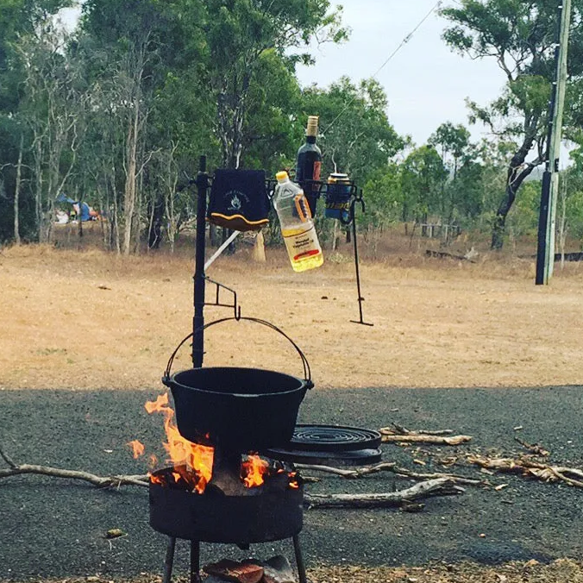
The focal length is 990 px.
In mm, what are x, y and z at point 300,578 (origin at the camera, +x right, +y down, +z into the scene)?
(35, 1124, 3865)

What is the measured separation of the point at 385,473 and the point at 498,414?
2.34 metres

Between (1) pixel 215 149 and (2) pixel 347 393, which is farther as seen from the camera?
(1) pixel 215 149

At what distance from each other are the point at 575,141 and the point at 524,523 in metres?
30.0

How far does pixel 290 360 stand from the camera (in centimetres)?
1077

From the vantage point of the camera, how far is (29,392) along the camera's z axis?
832 cm

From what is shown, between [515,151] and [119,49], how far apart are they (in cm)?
1373

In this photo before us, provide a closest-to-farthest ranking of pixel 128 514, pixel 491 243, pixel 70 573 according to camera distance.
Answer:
pixel 70 573, pixel 128 514, pixel 491 243

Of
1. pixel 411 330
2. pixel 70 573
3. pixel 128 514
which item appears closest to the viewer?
pixel 70 573

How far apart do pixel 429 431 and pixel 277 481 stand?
3.95 m

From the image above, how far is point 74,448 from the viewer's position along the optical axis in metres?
6.41

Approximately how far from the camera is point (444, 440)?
6.96 meters

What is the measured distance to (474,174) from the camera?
4084 cm

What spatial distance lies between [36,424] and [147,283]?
1254 cm

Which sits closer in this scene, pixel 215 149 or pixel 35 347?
pixel 35 347

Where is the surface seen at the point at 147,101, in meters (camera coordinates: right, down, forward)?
(-4.27, -5.62, 29.11)

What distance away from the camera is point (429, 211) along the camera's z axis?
4428cm

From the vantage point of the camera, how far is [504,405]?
852 centimetres

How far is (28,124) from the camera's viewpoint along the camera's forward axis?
3088 cm

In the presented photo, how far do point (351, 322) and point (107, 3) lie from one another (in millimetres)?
19036

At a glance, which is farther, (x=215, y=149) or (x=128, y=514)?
(x=215, y=149)

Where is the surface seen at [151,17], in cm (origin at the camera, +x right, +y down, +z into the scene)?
(-410, -801, 2883)

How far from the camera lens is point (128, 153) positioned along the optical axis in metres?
28.2
